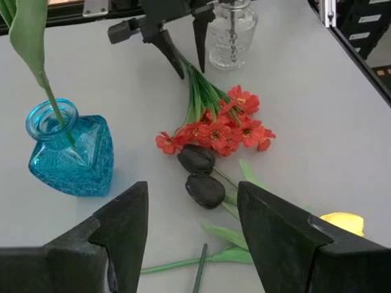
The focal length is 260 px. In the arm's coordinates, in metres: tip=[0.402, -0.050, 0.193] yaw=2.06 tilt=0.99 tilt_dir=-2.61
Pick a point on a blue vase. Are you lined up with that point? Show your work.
Blue vase: at (71, 152)
Where the gripper would land if lowered vertically: (192, 283)
Error right in the picture ~ -0.107 m
Error up in the picture ~ 0.093 m
Picture right, in the arm's axes = (cos(yaw), sin(yaw)) = (cos(2.06), sin(2.06)) = (-0.470, 0.883)
Picture up, in the arm's axes = (-sin(yaw), cos(yaw)) = (-0.883, -0.470)
Move = error right * picture right + error up * picture up = -0.107 * (-0.470, 0.883) + 0.093 * (-0.883, -0.470) = (-0.032, -0.138) m
New position = tip + move = (0.402, -0.050) + (-0.032, -0.138) = (0.370, -0.188) m
Length of the move = sqrt((-0.032)**2 + (-0.138)**2) = 0.142 m
Lined up (within 0.02 m)? 0.142 >= 0.02, so no
